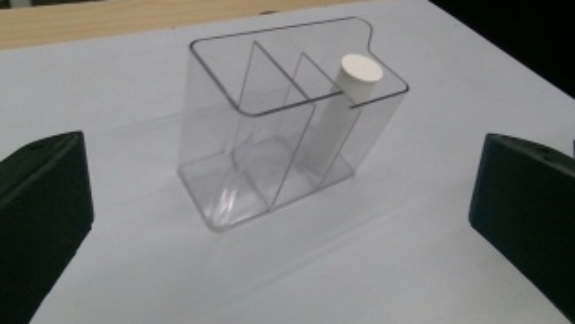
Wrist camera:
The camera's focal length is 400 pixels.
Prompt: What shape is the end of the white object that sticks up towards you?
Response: Round and flat

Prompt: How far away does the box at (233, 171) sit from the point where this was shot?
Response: Roughly 0.206 m from the viewpoint.

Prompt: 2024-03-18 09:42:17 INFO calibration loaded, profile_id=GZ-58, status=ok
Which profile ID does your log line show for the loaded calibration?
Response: The profile ID in the log line is GZ-58.

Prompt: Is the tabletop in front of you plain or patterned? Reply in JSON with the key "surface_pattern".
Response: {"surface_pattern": "plain"}

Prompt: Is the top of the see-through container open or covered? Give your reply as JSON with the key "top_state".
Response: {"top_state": "open"}

